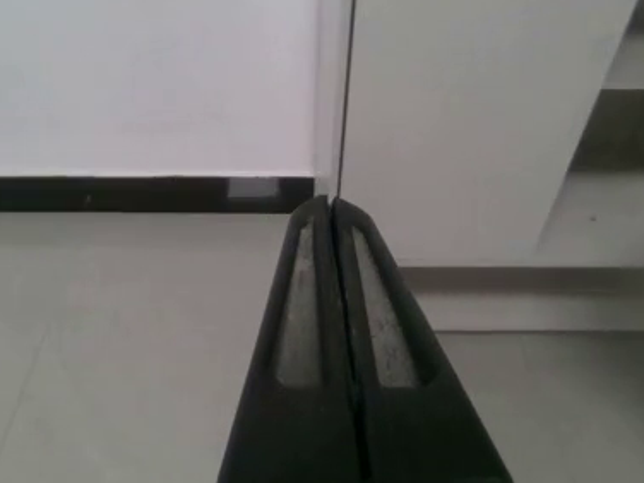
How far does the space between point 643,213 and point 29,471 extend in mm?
717

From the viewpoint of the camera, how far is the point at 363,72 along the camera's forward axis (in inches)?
17.81

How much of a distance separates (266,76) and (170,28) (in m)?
0.127

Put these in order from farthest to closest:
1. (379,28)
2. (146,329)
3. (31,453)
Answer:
(146,329) > (31,453) > (379,28)

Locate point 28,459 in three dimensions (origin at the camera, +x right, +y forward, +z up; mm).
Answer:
(-295, 536, -219)

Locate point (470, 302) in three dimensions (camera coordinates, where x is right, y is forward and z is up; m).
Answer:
(0.179, 0.698, -0.074)

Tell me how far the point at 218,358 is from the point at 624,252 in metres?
0.464

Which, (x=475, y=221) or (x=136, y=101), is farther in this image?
(x=136, y=101)

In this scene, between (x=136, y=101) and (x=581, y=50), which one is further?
(x=136, y=101)

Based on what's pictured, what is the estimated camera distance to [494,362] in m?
0.668

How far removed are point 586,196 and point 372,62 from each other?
37.0 cm

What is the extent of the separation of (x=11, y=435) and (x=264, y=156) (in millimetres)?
453

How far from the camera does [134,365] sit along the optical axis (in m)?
0.624

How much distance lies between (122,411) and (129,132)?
1.187 ft

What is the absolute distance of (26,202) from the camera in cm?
77.5

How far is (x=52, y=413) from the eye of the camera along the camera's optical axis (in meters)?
0.573

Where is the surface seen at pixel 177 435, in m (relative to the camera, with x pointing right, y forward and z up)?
(-0.151, 0.568, -0.201)

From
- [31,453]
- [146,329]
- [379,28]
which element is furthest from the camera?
[146,329]

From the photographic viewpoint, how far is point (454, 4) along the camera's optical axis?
0.422 meters

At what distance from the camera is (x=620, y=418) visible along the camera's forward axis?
0.627 m

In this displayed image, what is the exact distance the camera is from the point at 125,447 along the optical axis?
55.4cm

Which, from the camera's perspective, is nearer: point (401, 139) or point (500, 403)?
point (401, 139)

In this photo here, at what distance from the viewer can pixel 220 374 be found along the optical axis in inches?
24.66
